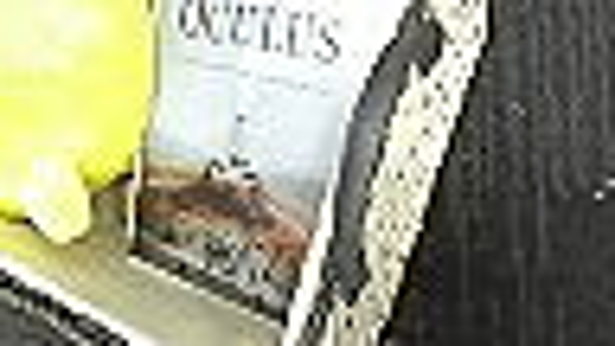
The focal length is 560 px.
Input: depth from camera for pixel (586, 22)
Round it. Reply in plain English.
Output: It's roughly 41 cm from the lens.
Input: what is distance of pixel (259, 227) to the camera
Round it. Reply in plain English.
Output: Depth: 38 cm.
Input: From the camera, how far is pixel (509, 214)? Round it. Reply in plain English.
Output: That's 41 cm.
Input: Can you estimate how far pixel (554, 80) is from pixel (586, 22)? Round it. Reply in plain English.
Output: I get 4 cm.
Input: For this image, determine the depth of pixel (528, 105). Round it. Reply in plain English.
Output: 42 cm from the camera.
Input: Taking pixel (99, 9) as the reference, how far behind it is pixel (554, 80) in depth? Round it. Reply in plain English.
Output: It's 7 cm deeper.
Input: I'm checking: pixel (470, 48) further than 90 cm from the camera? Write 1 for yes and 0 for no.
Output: 0
